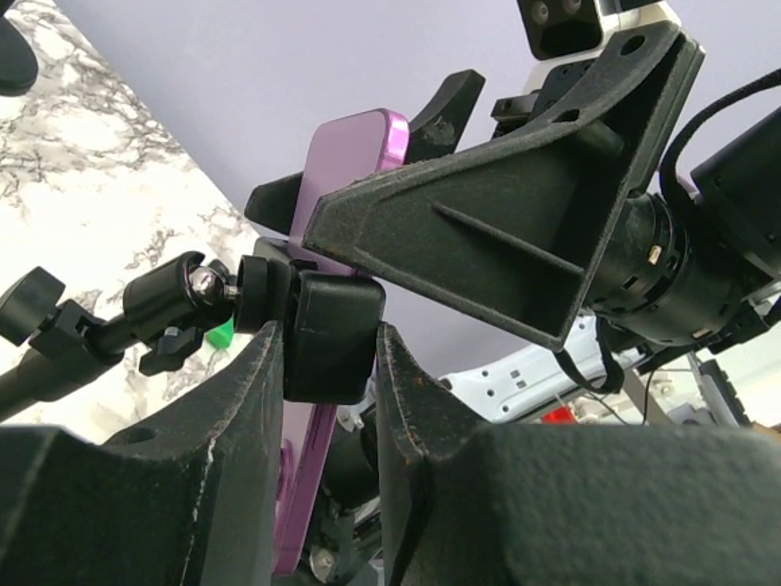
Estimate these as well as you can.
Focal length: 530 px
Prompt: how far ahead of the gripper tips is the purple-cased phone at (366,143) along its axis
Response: around 4.8cm

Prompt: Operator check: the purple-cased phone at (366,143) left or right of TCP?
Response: right

